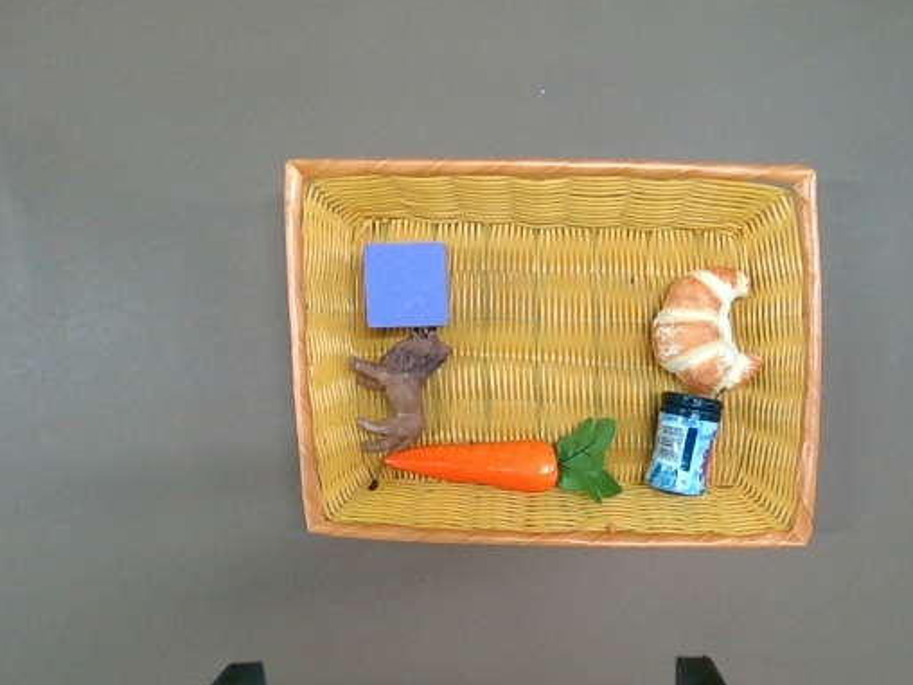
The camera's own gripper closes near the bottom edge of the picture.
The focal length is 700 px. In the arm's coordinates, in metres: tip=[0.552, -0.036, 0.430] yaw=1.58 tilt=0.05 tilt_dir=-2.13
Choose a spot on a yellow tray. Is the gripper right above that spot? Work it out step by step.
Yellow tray: pixel (554, 168)
Spot straight below the gripper: (521, 443)
Gap right in the picture ≈ 0.027 m
Gap up in the picture ≈ 0.207 m
Picture right, in the arm's axes = (cos(yaw), sin(yaw)) = (cos(1.58), sin(1.58)) = (-0.009, 1.000)
Picture up, in the arm's axes = (-sin(yaw), cos(yaw)) = (-1.000, -0.009)
Move = gap right × picture right + gap up × picture up = 0.027 × (-0.009, 1.000) + 0.207 × (-1.000, -0.009) = (-0.207, 0.025) m
Target = tip + move = (0.552, -0.036) + (-0.207, 0.025) = (0.345, -0.011) m
Length of the move = √((-0.207)² + 0.025²) = 0.209 m
Lined up (within 0.02 m)? 0.209 ≥ 0.02, so no
